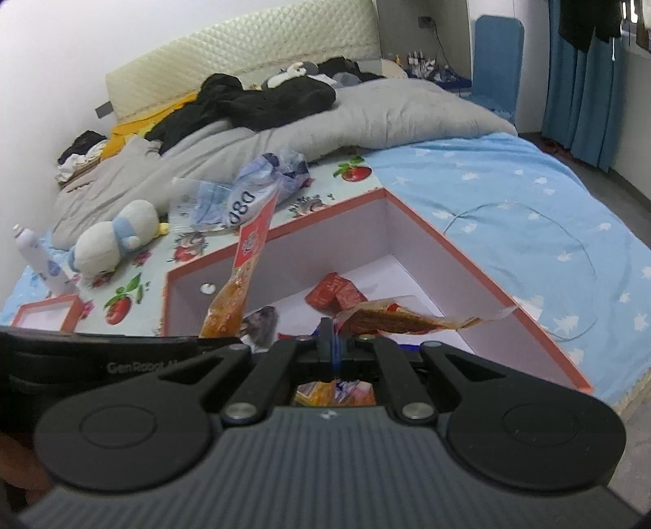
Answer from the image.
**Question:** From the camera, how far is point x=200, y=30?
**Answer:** ~135 cm

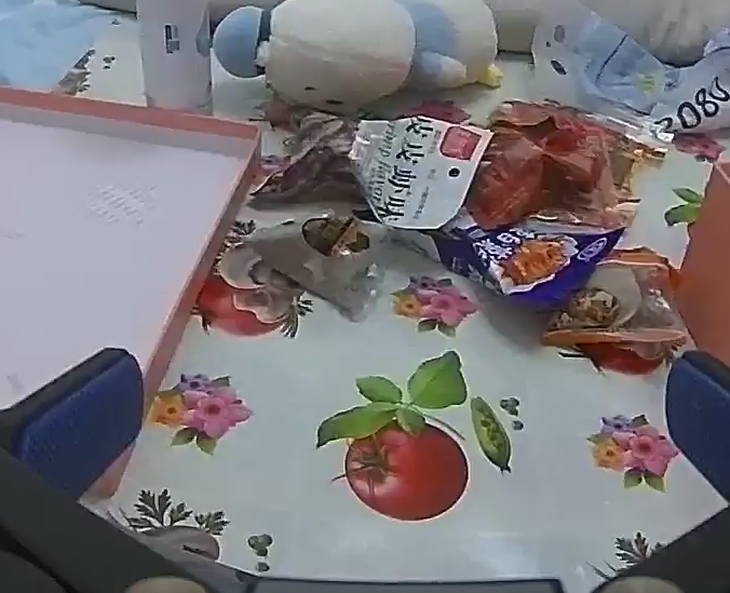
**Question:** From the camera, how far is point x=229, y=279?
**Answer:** ~56 cm

